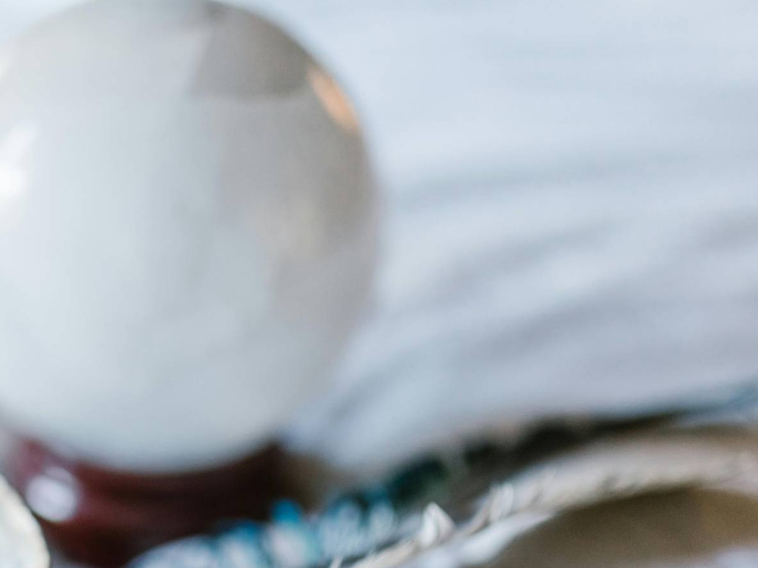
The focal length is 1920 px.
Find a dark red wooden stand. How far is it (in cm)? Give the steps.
Location: (138, 502)
Edge pixels: (29, 505), (286, 493)
Apparent span = √((286 − 29)² + (505 − 493)²) = 257 px
True span ≈ 6.6 cm
Distance from the camera = focal length × true span ÷ apparent span = 1920 × 6.6 ÷ 257 = 49.3 cm
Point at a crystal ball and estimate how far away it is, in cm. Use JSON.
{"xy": [148, 229], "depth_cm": 42.4}
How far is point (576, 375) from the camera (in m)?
0.58
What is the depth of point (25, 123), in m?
0.43
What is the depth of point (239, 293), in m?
0.43
